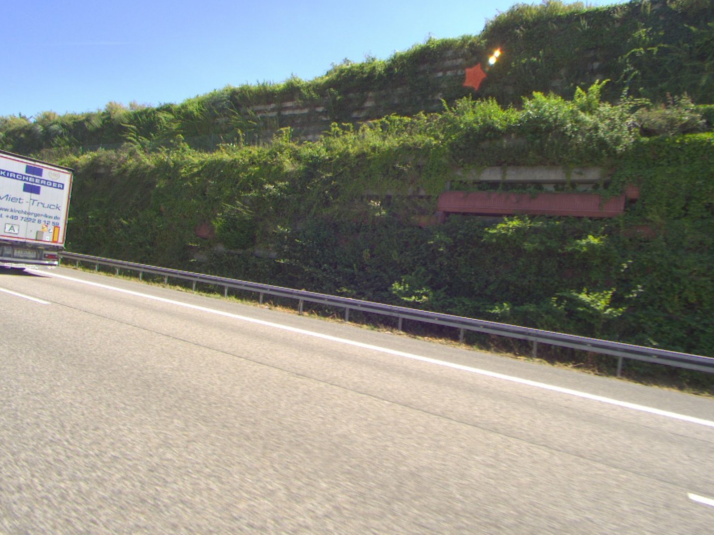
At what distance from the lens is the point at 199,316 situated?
11.4m

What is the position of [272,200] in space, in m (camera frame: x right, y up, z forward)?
(-4.05, 3.10, 21.34)

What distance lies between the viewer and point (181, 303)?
46.3 feet

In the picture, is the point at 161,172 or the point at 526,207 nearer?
the point at 526,207

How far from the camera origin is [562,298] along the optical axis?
14.1 meters

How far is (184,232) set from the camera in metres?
24.2

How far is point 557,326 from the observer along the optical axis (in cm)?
1297

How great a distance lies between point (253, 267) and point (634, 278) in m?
15.1

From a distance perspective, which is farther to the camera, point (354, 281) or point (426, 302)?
point (354, 281)

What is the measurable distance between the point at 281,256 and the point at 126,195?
1457 centimetres

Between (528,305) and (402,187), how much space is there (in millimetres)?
6986

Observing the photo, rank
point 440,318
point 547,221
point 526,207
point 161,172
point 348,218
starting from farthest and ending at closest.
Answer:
point 161,172 > point 348,218 > point 526,207 > point 547,221 > point 440,318

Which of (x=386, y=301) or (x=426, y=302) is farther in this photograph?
(x=386, y=301)

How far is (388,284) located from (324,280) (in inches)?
106

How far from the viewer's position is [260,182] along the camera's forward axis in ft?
73.5

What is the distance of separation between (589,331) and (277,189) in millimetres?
14689

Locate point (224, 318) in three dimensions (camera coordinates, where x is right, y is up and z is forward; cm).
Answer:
(-349, -131, 1161)

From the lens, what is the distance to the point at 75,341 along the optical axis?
6650 millimetres

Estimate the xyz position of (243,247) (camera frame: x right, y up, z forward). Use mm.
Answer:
(-5575, 958, 21651)

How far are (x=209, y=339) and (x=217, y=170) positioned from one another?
58.4ft

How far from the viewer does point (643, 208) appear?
44.3 ft

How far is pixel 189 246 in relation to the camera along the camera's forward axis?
23299 millimetres

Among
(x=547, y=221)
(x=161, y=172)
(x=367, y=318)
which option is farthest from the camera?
(x=161, y=172)
